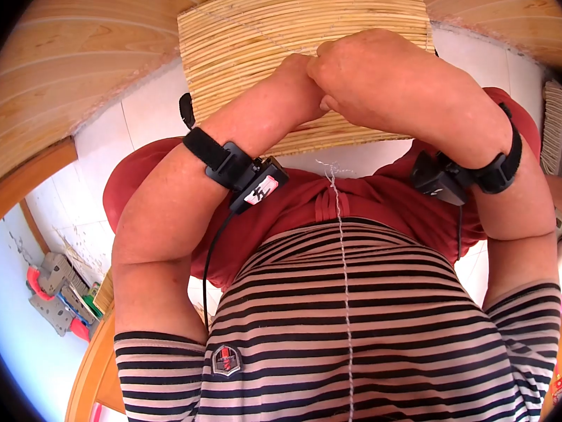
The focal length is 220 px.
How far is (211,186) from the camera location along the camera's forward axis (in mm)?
185

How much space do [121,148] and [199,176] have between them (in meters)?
0.784

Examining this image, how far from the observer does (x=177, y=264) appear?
221 millimetres

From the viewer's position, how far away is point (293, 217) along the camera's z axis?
330mm

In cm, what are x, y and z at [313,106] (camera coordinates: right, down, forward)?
(3.1, -10.2, 19.4)

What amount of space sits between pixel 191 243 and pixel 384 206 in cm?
28.2

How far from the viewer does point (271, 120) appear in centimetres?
17.6

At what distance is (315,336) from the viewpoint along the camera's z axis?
6.15 inches

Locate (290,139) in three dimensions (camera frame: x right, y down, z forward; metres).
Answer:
(0.015, -0.119, 0.349)

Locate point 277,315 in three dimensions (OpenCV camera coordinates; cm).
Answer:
(-0.4, 9.1, 17.3)

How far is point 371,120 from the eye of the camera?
129 mm

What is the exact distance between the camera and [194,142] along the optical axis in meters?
0.177

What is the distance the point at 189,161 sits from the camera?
17.0 cm

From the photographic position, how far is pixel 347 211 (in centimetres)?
29.2
